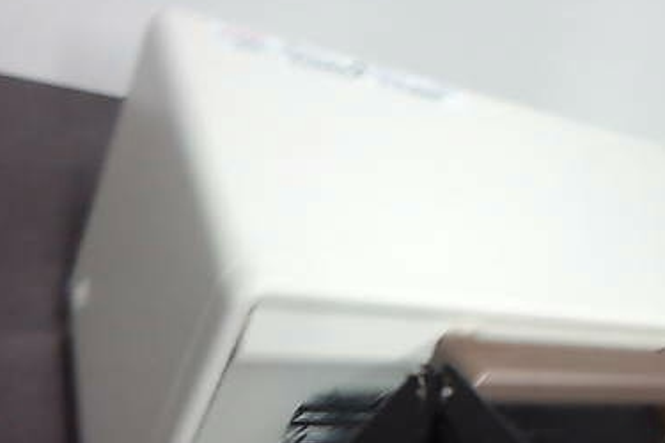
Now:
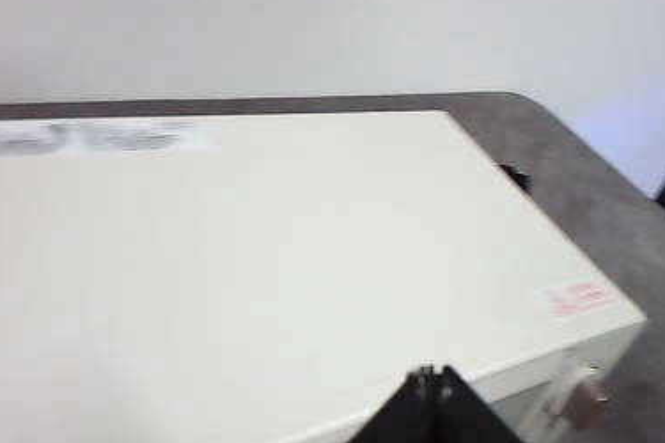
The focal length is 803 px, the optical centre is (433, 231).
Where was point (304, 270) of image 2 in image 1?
[552, 209]
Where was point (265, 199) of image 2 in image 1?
[517, 155]
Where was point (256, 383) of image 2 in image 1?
[518, 265]
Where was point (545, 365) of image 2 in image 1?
out of view
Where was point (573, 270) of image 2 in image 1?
out of view
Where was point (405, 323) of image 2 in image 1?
[642, 270]
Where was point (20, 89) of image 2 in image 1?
hidden
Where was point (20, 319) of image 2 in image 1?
[335, 166]
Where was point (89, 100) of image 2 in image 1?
hidden
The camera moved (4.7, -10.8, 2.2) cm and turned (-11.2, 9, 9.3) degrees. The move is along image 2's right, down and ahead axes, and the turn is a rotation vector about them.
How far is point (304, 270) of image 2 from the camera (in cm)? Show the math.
Same point in image 1: (552, 209)
Lens distortion: small
Corrected for the turn = (552, 209) rotated by (11.2, -9, -9.3) degrees = (408, 41)
Parallax in y = 41 - 270 = -229 px
Pixels from centre = 41 - 231 = -190 px
Depth = (focal length * move down - pixels from centre * move ahead) / parallax = (803 * (-10.8) - (-190) * 2.2) / (-229) = (-8672.4 - (-418)) / (-229) = -8254.4 / (-229) = 36.0 cm
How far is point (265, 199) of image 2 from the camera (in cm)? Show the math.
Same point in image 1: (517, 155)
Lens distortion: small
Corrected for the turn = (517, 155) rotated by (11.2, -9, -9.3) degrees = (364, -10)
Parallax in y = -10 - 199 = -209 px
Pixels from centre = -10 - 231 = -241 px
Depth = (focal length * move down - pixels from centre * move ahead) / parallax = (803 * (-10.8) - (-241) * 2.2) / (-209) = (-8672.4 - (-530.2)) / (-209) = -8142.2 / (-209) = 39.0 cm
